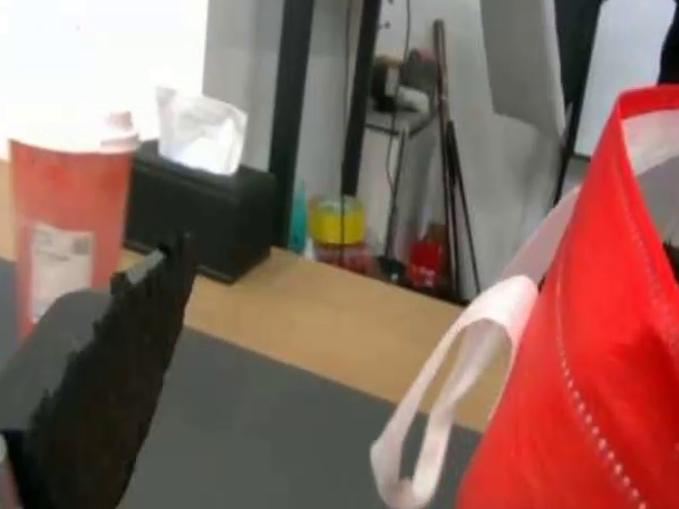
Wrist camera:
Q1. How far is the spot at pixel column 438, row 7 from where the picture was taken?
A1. 286.2 centimeters

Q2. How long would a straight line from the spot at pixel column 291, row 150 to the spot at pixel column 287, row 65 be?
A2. 10.8 centimeters

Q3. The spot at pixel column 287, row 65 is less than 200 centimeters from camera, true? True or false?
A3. True

